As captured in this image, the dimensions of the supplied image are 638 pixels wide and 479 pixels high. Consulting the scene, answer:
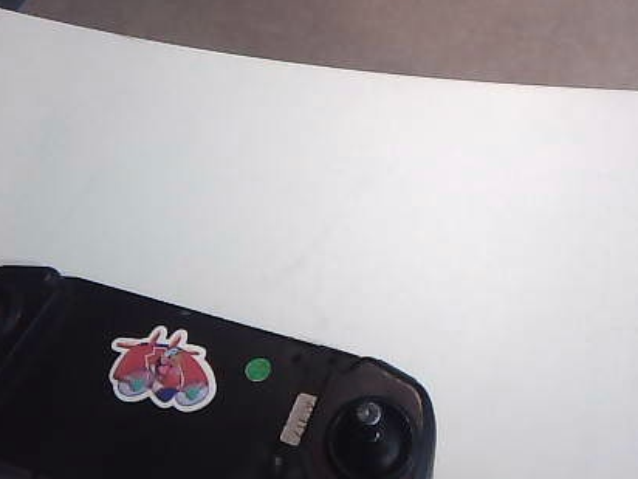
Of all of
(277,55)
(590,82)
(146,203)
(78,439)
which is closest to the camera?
(78,439)

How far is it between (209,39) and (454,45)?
0.532 metres

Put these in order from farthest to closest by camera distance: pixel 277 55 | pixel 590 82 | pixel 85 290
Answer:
pixel 277 55, pixel 590 82, pixel 85 290

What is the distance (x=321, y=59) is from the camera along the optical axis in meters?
1.446

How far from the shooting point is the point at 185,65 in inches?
16.32

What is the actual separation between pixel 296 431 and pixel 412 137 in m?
0.169

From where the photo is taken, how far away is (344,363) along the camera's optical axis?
0.909 ft

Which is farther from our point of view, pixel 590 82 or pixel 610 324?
pixel 590 82

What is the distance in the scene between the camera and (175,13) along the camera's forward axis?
159.8 cm

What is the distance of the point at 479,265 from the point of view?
0.319 m

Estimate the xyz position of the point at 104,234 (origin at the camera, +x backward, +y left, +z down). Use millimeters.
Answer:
(-360, 108, -3)

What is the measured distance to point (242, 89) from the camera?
0.399 m

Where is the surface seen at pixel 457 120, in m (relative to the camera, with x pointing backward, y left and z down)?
(-0.363, -0.073, -0.062)

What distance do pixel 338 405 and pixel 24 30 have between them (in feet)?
1.109

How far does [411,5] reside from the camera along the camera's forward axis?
1483 mm

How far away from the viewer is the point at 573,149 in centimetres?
34.3

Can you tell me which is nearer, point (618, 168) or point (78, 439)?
point (78, 439)

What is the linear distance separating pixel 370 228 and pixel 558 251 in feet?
0.285

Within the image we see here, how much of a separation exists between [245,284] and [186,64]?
15.5 cm

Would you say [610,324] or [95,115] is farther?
[95,115]

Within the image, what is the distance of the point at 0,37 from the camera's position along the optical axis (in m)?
0.452

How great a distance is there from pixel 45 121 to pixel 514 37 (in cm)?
117.1

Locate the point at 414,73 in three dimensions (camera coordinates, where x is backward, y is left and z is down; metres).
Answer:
(-1.382, -0.190, -0.330)
